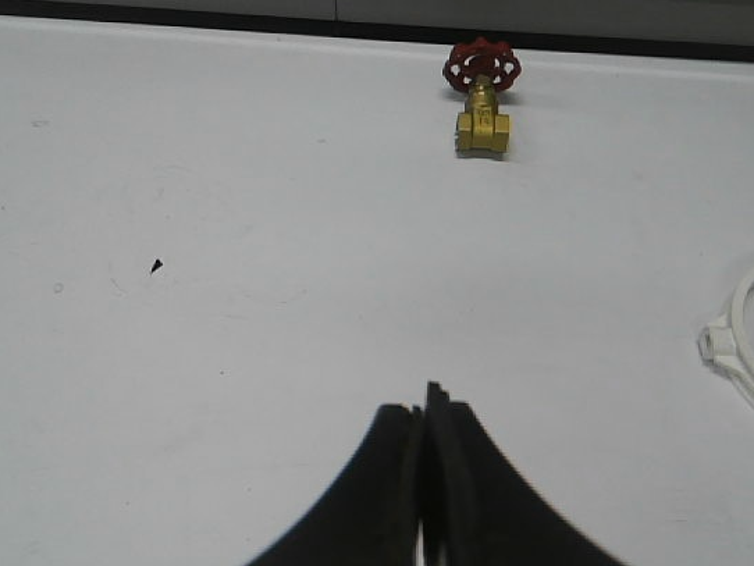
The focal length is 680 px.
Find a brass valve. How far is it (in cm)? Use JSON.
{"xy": [480, 68], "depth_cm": 48.0}
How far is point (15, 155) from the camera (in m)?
0.438
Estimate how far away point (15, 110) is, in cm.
46.3
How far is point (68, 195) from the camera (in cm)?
42.0
